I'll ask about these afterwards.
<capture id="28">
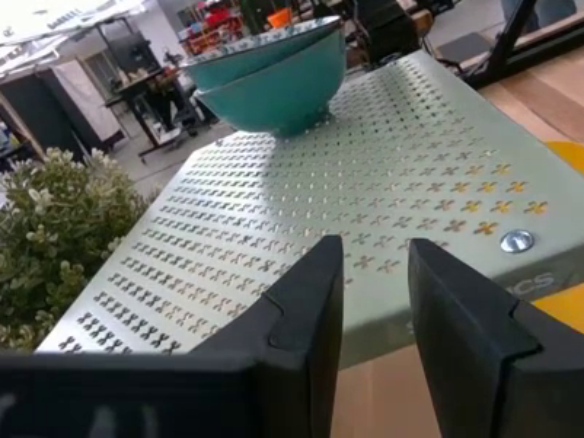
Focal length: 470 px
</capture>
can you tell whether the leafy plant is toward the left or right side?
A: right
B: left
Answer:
B
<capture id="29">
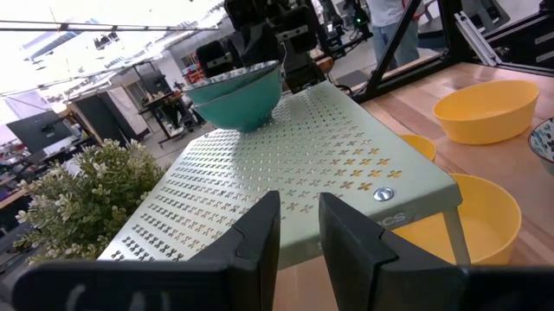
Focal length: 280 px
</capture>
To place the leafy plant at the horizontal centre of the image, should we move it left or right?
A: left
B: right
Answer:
B
